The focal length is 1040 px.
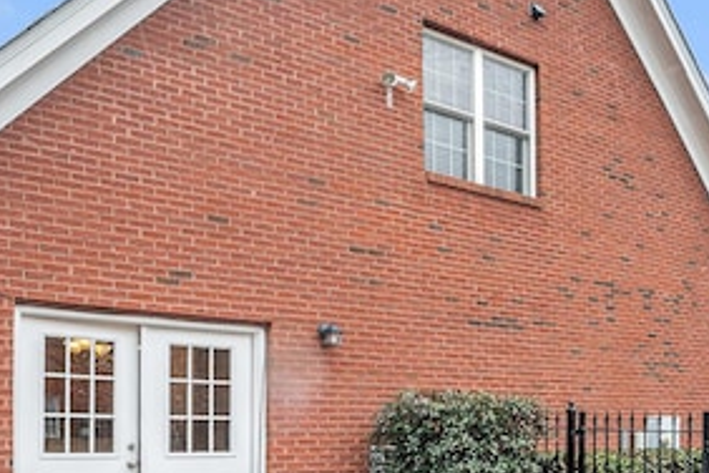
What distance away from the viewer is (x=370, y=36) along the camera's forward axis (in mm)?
9648

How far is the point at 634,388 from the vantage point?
12804 millimetres

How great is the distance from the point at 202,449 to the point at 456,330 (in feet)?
10.2

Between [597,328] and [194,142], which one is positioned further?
[597,328]

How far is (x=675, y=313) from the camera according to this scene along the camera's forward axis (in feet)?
44.5

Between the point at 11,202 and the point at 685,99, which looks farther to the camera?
the point at 685,99

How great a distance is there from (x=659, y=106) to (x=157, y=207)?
25.6 feet

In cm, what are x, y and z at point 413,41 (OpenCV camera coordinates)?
(57, -190, 1009)

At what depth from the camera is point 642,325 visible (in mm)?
12971

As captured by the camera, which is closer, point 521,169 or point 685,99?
point 521,169

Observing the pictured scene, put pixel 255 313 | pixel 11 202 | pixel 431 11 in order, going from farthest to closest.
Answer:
pixel 431 11 → pixel 255 313 → pixel 11 202

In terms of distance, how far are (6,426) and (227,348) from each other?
80.0 inches

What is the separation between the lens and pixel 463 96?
1078cm

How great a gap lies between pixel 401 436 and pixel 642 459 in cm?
286

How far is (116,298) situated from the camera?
7.62 m

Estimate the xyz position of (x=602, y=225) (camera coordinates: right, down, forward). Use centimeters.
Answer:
(281, -15, 1234)

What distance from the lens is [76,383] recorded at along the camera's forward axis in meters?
7.52

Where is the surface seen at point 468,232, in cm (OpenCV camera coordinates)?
(112, -5, 1053)

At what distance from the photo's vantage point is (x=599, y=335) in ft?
40.3

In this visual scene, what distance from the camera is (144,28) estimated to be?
7.86m

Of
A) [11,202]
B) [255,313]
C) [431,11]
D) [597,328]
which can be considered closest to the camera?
[11,202]

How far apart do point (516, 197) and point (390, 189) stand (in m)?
1.91

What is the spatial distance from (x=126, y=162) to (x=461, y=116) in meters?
4.14
